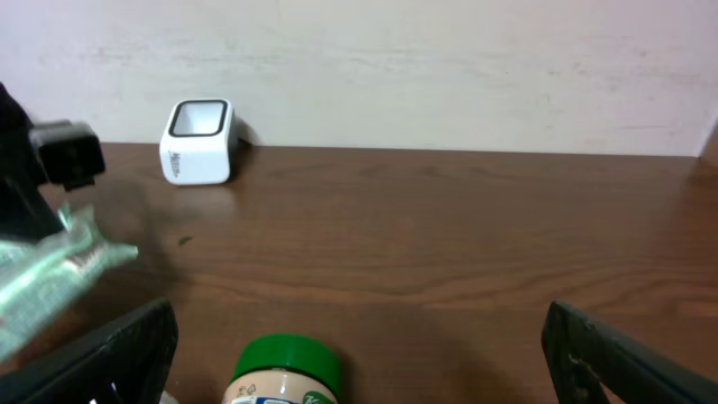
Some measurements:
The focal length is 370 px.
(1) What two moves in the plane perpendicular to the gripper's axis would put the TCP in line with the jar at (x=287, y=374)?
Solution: left 3.6 cm / down 9.3 cm
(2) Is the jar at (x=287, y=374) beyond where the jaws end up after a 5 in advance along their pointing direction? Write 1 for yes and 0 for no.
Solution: 0
